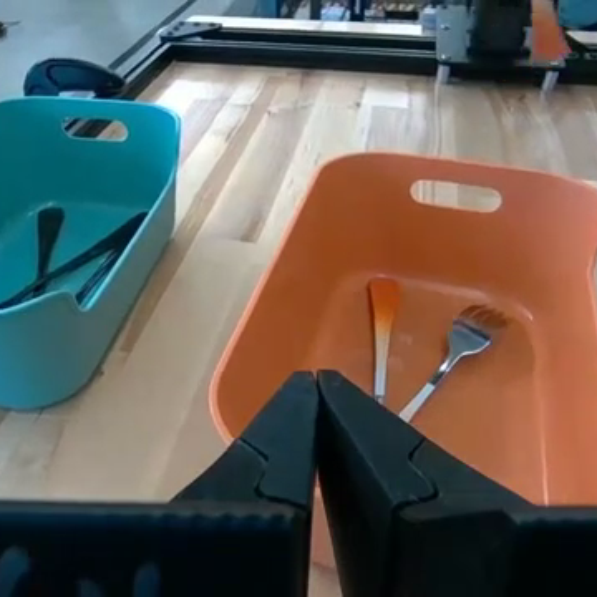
Query: How deep is the orange bin at pixel 516,249 relative to the fingertips, in the gripper's pointing direction? [cm] A rough figure will do. Digits only.
Result: 19
Query: How much does the wrist need to advance for the fingertips to be even with the orange handle at pixel 380,315? [cm] A rough figure will do. Digits only.
Result: 18
Query: Give the lateral move that would center the gripper on the orange handle at pixel 380,315. [cm] A rough figure will do. Digits only. Use signs: + is right.
Result: 5
Query: Which way must you shift to be aligned with the orange bin at pixel 516,249: left or right?
Result: right
